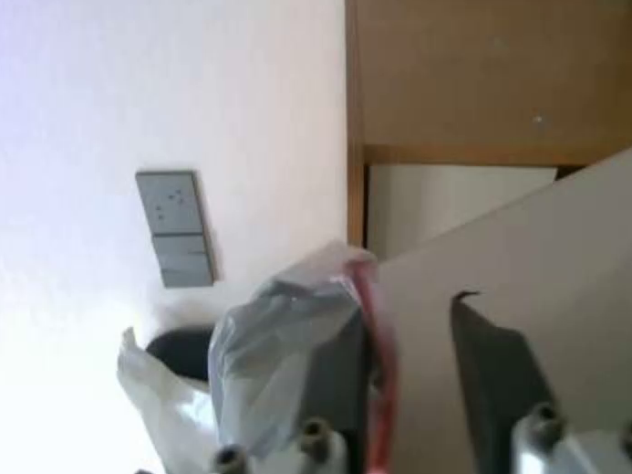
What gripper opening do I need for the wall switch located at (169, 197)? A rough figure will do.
9 cm.

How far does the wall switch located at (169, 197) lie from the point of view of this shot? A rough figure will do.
72 cm.

